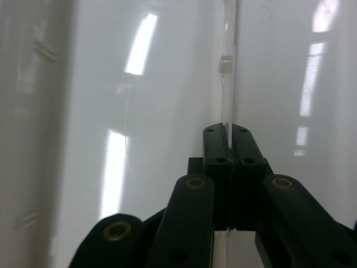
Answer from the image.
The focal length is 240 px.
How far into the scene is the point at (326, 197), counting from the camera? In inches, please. 6.3
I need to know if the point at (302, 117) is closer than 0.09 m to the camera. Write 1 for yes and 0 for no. 0
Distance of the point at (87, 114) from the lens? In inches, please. 7.0
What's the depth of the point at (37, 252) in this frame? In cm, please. 17.2
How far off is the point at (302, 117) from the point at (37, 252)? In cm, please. 20.5
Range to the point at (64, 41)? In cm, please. 18.1
